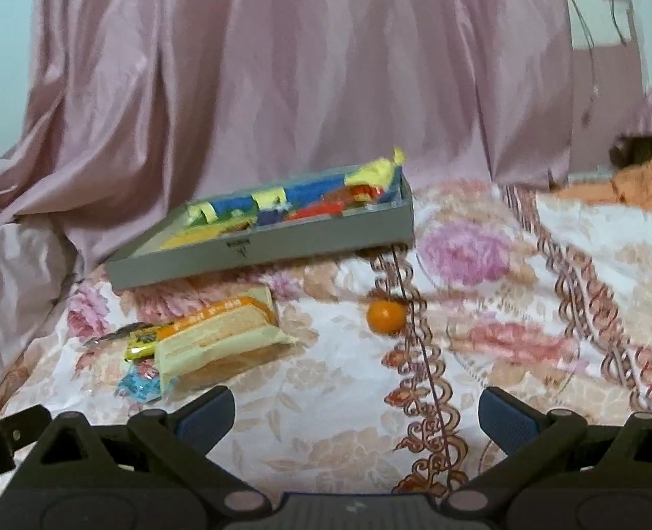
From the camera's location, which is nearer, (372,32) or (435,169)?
(372,32)

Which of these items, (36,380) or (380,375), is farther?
(36,380)

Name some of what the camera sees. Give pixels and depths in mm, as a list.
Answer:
- small orange fruit (386, 317): 342 mm
- blue wrapper (139, 383): 332 mm
- yellow bar (144, 340): 361 mm
- cream-and-orange wafer packet (224, 337): 319 mm
- grey box (270, 250): 365 mm

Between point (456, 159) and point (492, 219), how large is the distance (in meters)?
0.371

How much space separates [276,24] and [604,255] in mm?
650

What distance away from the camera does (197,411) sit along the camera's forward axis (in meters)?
0.098

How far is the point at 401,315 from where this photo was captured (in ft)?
1.124

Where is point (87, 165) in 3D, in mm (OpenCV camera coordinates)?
(-379, -164, 506)

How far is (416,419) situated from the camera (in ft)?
0.822

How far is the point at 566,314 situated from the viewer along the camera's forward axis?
300 mm

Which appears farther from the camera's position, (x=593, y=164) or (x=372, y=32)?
(x=593, y=164)

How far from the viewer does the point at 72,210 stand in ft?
1.770

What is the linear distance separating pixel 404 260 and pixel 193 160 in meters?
0.500

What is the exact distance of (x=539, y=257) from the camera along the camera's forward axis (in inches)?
12.72

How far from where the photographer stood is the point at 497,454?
0.199 meters

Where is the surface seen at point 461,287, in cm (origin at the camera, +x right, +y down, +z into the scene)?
(12.6, 1.9, 33.8)

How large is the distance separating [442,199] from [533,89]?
36.2 cm

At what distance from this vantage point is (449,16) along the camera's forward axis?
594mm
